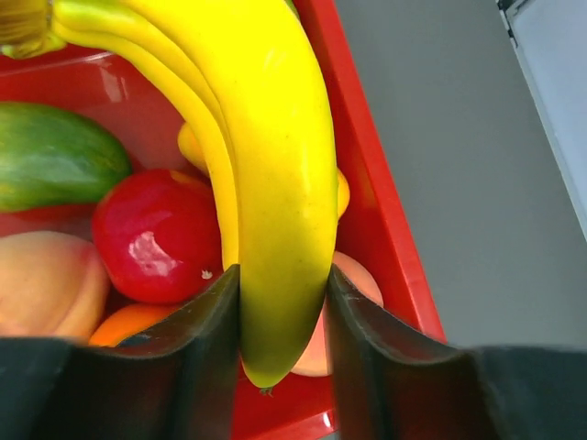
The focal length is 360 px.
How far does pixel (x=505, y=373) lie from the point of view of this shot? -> 3.3 cm
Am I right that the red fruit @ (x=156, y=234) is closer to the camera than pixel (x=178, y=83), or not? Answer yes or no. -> no
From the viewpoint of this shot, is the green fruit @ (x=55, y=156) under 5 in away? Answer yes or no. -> no
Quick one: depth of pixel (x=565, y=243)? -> 30.8 cm
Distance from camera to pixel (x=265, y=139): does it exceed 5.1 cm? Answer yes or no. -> yes
